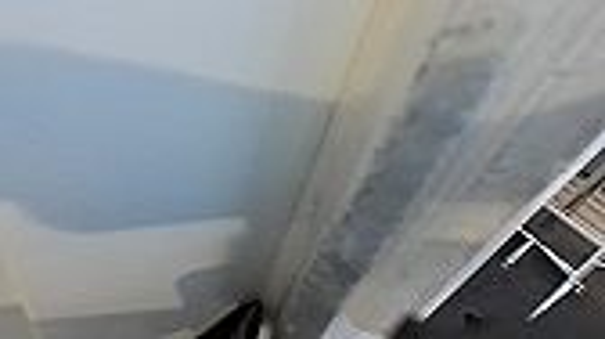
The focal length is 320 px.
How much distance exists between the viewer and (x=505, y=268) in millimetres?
1665

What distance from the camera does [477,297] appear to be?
146.2 centimetres

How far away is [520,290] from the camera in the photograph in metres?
1.57

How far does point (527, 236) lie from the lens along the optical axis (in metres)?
1.87
